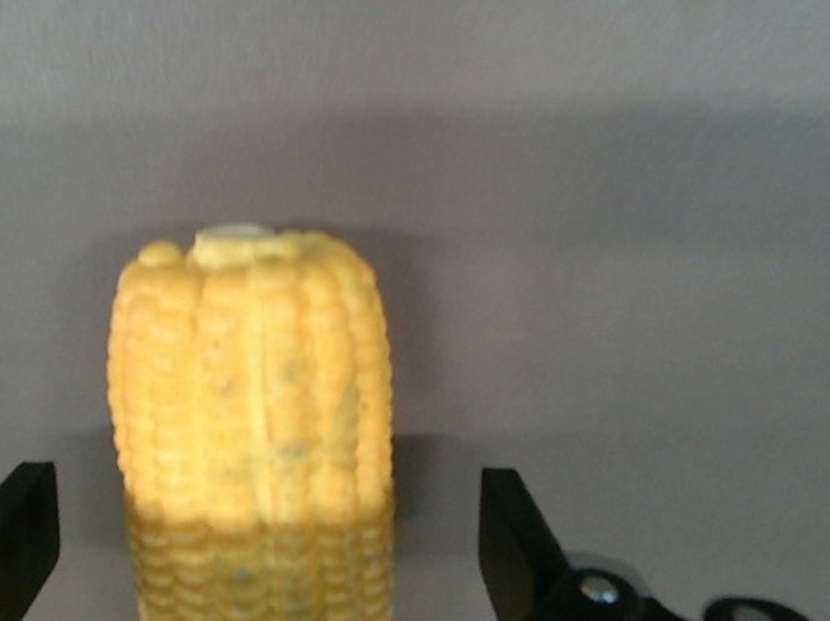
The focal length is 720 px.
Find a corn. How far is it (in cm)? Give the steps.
Position in the image: (254, 406)
Opposite edges: (116, 445), (391, 445)
Apparent size = 391 - 116 = 275 px
Physical size ~ 4.7 cm
Distance from the camera = focal length * physical size / apparent size = 720 * 4.7 / 275 = 12.3 cm
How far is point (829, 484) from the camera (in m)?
0.162
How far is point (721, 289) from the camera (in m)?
0.155
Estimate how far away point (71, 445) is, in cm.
16.4
